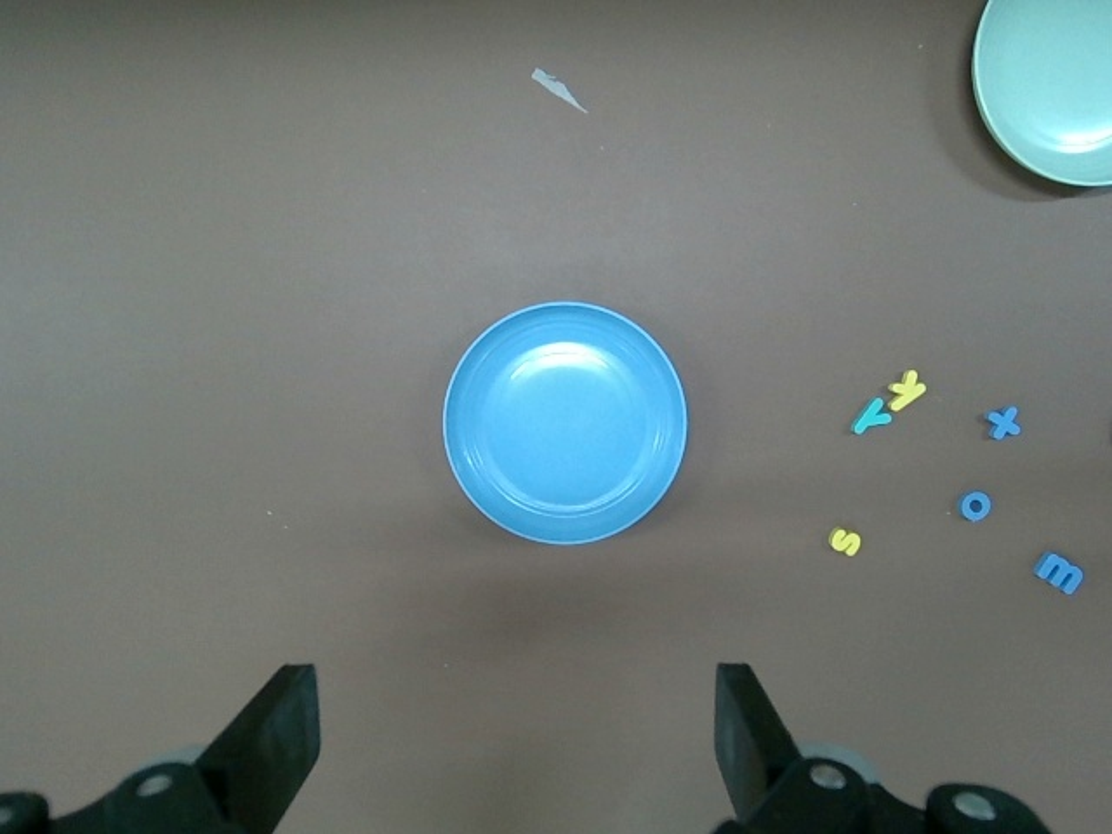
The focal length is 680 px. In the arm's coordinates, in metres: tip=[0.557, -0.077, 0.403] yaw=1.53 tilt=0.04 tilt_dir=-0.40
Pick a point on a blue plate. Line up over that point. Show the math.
Blue plate: pixel (565, 409)
Spot straight below the gripper: (556, 438)
Error right in the picture ≈ 0.008 m
Error up in the picture ≈ 0.025 m
Picture right, in the arm's axes = (cos(yaw), sin(yaw)) = (cos(1.53), sin(1.53)) = (0.041, 0.999)
Picture up, in the arm's axes = (-sin(yaw), cos(yaw)) = (-0.999, 0.041)
Move = error right × picture right + error up × picture up = 0.008 × (0.041, 0.999) + 0.025 × (-0.999, 0.041) = (-0.025, 0.009) m
Target = tip + move = (0.557, -0.077) + (-0.025, 0.009) = (0.532, -0.068) m
Distance to move = √((-0.025)² + 0.009²) = 0.027 m
Lined up before moving (within 0.02 m)? 0.027 ≥ 0.02, so no
